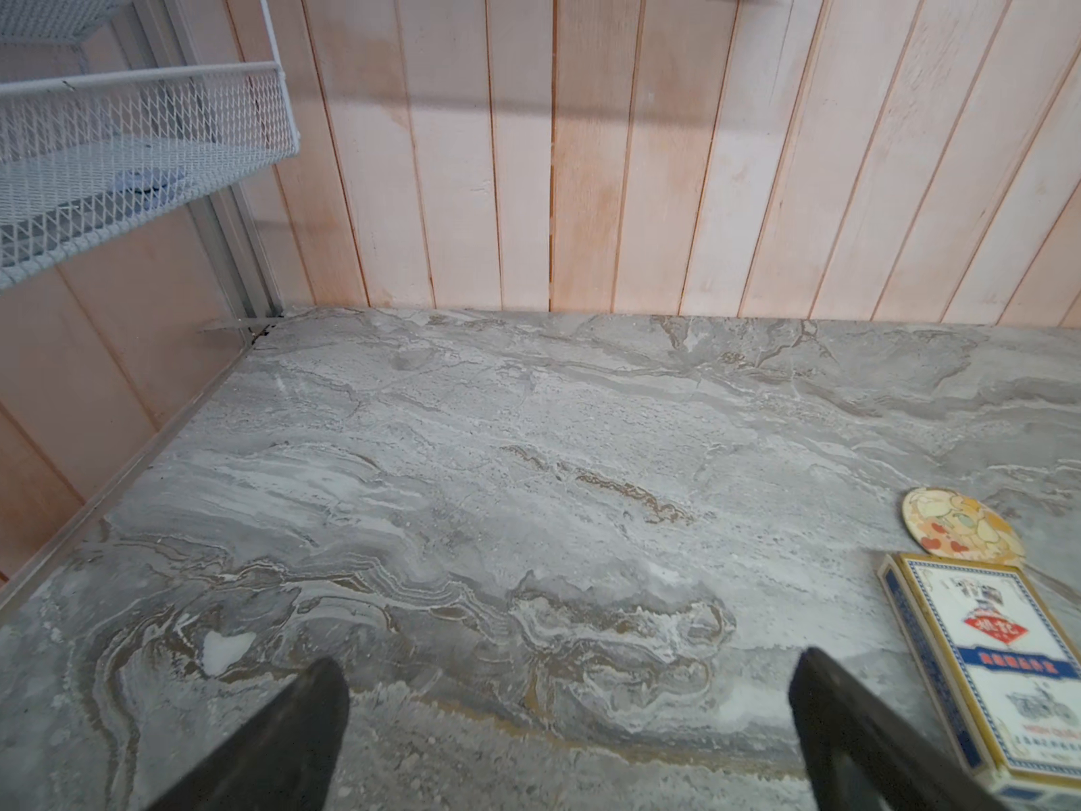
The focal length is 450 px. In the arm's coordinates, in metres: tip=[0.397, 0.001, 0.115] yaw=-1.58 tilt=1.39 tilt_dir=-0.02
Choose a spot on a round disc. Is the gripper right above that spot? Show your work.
Round disc: at (962, 524)
Where the gripper would land: below the image
Error right in the image ≈ 0.229 m
Error up in the image ≈ 0.123 m
Image right, in the arm's axes = (cos(yaw), sin(yaw)) = (cos(-1.58), sin(-1.58)) = (-0.009, -1.000)
Image up, in the arm's axes = (-sin(yaw), cos(yaw)) = (1.000, -0.009)
Move = error right × image right + error up × image up = 0.229 × (-0.009, -1.000) + 0.123 × (1.000, -0.009) = (0.121, -0.230) m
Target = tip + move = (0.397, 0.001) + (0.121, -0.230) = (0.518, -0.229) m
Distance to move = √(0.121² + (-0.230)²) = 0.260 m
Lined up (within 0.02 m)? 0.260 ≥ 0.02, so no
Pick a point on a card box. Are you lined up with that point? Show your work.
Card box: at (1007, 675)
Where the gripper would land: below the image
Error right in the image ≈ 0.182 m
Error up in the image ≈ 0.041 m
Image right, in the arm's axes = (cos(yaw), sin(yaw)) = (cos(-1.58), sin(-1.58)) = (-0.009, -1.000)
Image up, in the arm's axes = (-sin(yaw), cos(yaw)) = (1.000, -0.009)
Move = error right × image right + error up × image up = 0.182 × (-0.009, -1.000) + 0.041 × (1.000, -0.009) = (0.039, -0.182) m
Target = tip + move = (0.397, 0.001) + (0.039, -0.182) = (0.436, -0.181) m
Distance to move = √(0.039² + (-0.182)²) = 0.186 m
Lined up (within 0.02 m)? 0.186 ≥ 0.02, so no
